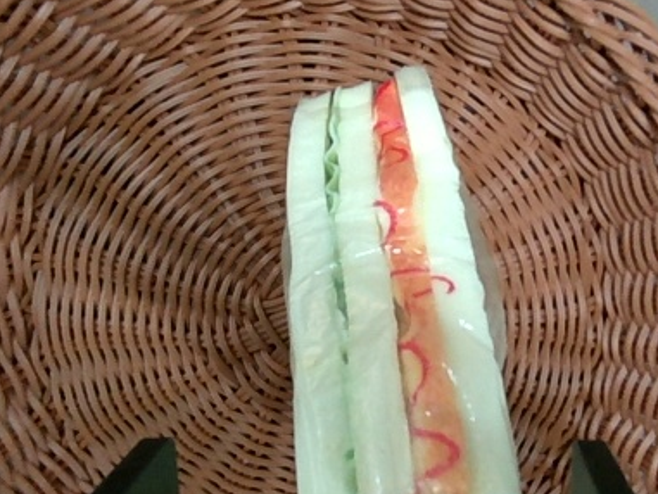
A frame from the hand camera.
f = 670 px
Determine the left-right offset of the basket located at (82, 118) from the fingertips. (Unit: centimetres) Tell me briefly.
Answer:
Something like 11.4cm to the left.
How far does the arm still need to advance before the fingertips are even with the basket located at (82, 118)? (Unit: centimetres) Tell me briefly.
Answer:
Around 9.4cm forward.
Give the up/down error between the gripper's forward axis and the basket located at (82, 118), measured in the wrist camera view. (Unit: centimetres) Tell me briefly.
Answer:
Around 8.1cm up, I think.
